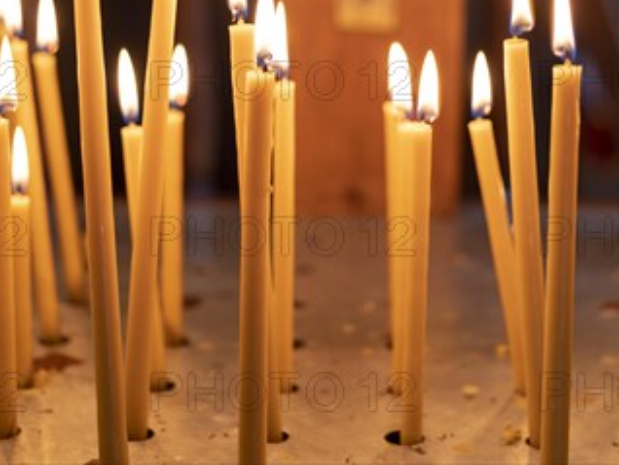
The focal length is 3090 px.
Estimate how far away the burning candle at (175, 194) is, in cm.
96.2
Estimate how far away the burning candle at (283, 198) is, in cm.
93.1
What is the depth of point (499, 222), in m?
0.93
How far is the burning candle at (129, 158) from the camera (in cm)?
94.8
